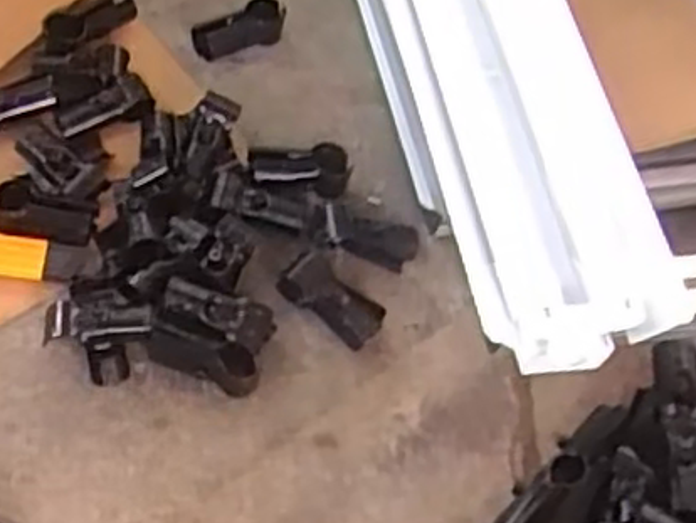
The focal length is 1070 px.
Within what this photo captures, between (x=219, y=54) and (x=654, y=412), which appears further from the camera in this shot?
(x=219, y=54)

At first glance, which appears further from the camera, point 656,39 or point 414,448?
point 656,39

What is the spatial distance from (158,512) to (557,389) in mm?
316

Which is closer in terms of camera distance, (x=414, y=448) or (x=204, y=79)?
(x=414, y=448)

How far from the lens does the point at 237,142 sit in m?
0.880

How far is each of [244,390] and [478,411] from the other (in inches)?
6.90

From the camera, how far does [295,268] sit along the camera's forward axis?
827mm

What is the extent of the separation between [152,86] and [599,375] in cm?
42.3

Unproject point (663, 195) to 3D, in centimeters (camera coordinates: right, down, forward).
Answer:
(25.7, -5.6, 92.9)

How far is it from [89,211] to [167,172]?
6.8cm

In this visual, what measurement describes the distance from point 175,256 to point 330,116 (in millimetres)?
220

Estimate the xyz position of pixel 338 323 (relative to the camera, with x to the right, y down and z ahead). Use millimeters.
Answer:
(-8, 46, 823)

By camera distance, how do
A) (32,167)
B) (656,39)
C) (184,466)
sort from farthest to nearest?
(656,39), (32,167), (184,466)

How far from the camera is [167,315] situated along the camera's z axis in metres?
0.777

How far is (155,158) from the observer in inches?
32.85

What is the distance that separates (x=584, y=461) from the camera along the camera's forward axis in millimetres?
793

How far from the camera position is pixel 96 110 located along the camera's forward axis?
2.827ft

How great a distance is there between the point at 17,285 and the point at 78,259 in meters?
0.049

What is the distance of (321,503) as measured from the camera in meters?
0.766

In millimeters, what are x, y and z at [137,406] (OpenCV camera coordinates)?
(-151, 103, 769)

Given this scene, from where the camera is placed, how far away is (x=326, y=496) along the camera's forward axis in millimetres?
770

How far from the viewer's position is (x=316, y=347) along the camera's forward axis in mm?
826

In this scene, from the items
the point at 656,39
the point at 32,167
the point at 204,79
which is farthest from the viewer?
the point at 656,39
